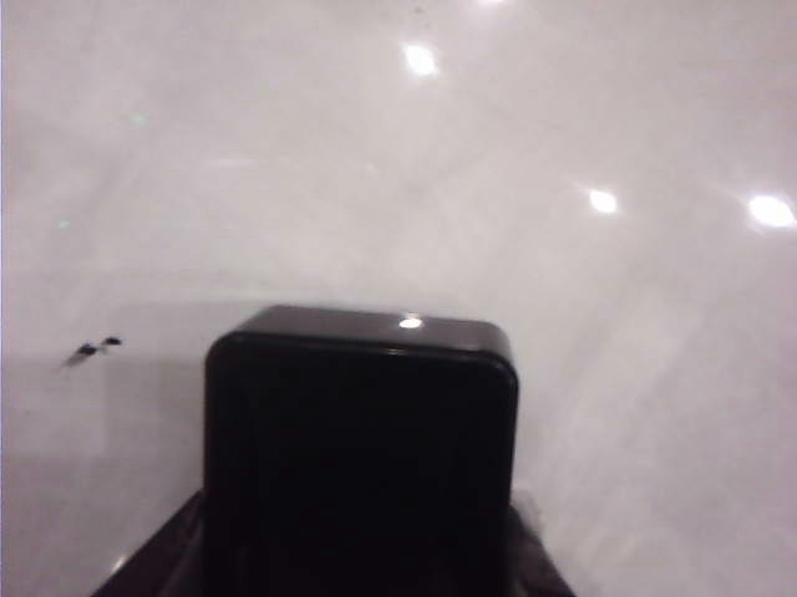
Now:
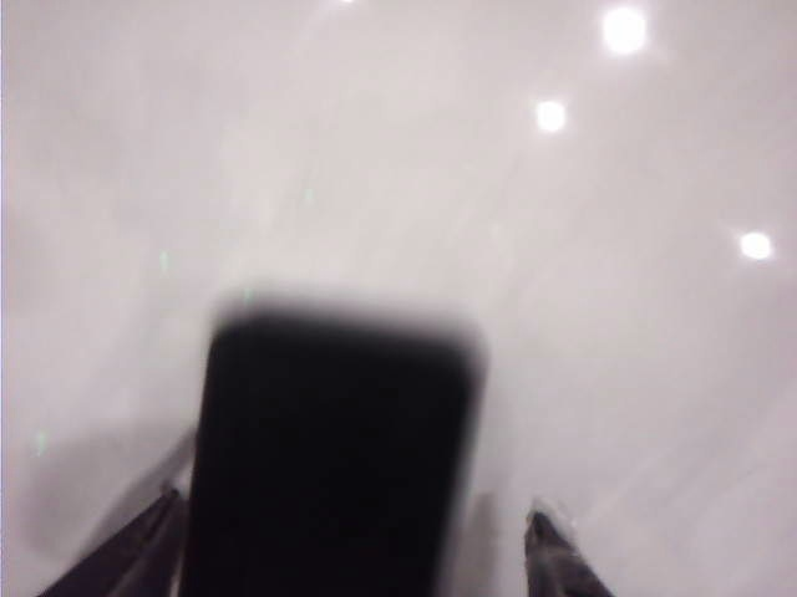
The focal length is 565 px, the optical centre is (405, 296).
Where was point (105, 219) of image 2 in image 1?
out of view
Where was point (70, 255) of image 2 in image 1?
out of view
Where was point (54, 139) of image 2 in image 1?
out of view
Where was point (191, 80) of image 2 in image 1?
out of view
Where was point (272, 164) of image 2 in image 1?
out of view
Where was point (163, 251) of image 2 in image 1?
out of view
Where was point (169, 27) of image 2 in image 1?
out of view
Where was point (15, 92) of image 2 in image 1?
out of view
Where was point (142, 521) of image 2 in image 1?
on the gripper
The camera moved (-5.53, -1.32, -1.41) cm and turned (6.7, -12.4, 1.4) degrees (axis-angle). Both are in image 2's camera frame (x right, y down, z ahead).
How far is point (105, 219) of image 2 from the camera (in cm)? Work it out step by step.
Match in image 1: out of view, so can't triangulate
Estimated depth ≈ 13.7 cm
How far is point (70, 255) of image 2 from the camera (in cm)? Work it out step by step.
Match in image 1: out of view, so can't triangulate
Estimated depth ≈ 13.9 cm
